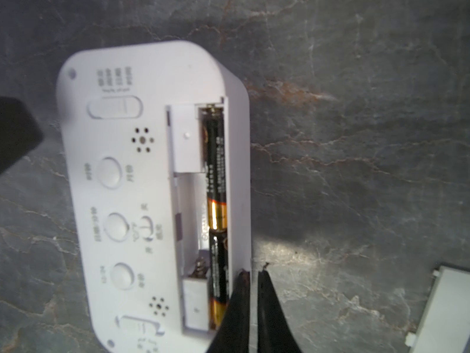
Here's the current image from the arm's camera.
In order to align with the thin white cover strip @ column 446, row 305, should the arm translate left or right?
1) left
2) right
2
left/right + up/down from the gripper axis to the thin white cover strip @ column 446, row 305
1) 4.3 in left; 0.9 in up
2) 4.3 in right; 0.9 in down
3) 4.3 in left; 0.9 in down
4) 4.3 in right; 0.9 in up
2
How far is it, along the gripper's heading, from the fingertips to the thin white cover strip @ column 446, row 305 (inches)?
0.2 in
